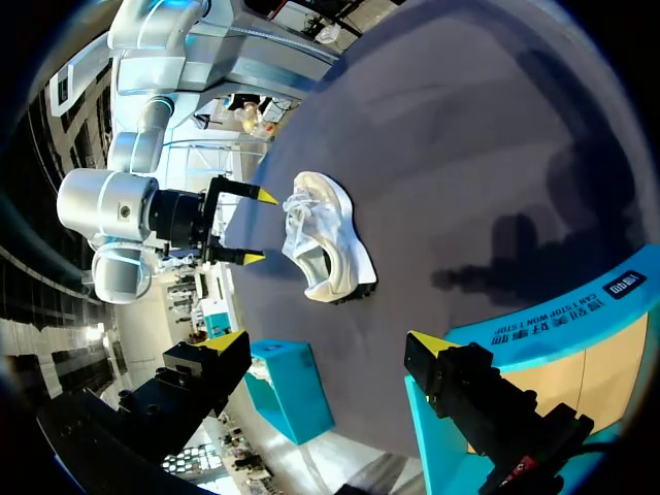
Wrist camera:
<question>Looking at this photo, would you say point (218, 106) is nearer to the camera than point (362, 417)?</question>
<answer>no</answer>
<question>Distance of point (437, 291) from the lens (centimetres)?</question>
<answer>29.6 cm</answer>
<question>How far is point (273, 429) from me, looking through this camera (centimetres)?</question>
<answer>334.3 cm</answer>
